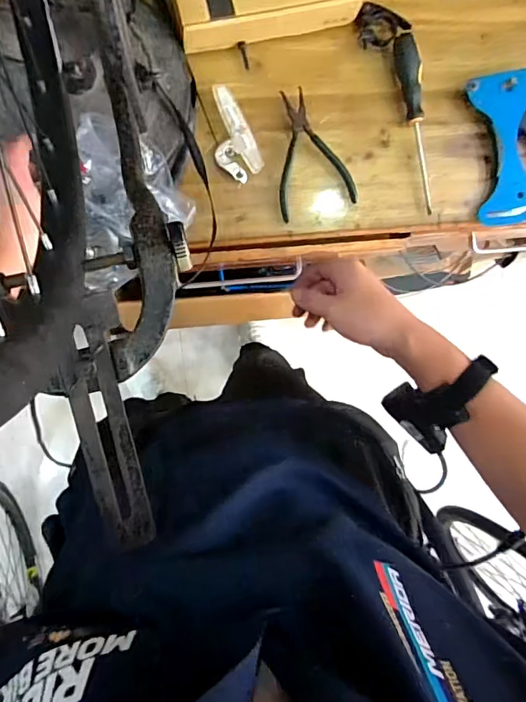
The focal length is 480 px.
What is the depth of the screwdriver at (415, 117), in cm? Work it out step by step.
Edges: (402, 30), (429, 215)
Real span across the view ≈ 24.4 cm
Span in pixels = √((429 - 402)² + (215 - 30)²) = 187 px
Distance from the camera = focal length × real span / span in pixels = 480 × 24.4 / 187 = 62.6 cm
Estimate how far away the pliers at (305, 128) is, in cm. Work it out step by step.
Edges: (301, 88), (286, 223)
Real span across the view ≈ 17.5 cm
Span in pixels = √((301 - 286)² + (223 - 88)²) = 136 px
Distance from the camera = focal length × real span / span in pixels = 480 × 17.5 / 136 = 61.8 cm
